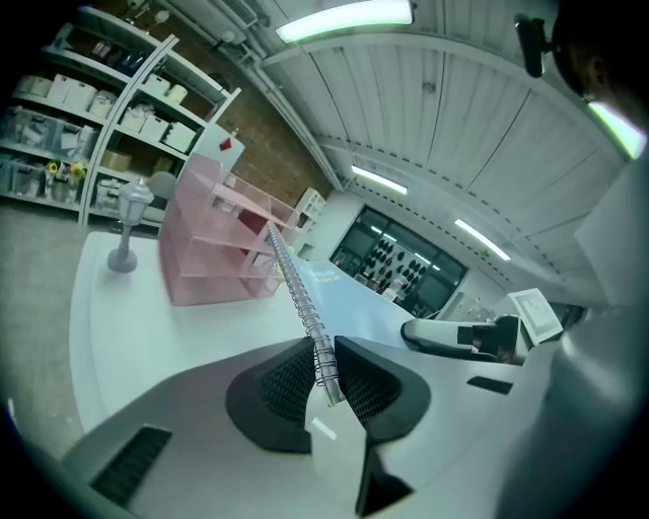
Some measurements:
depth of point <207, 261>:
12 in
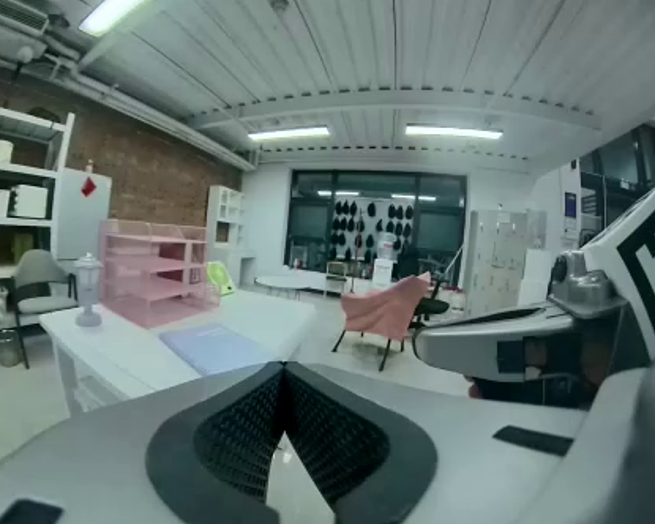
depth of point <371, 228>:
187 in
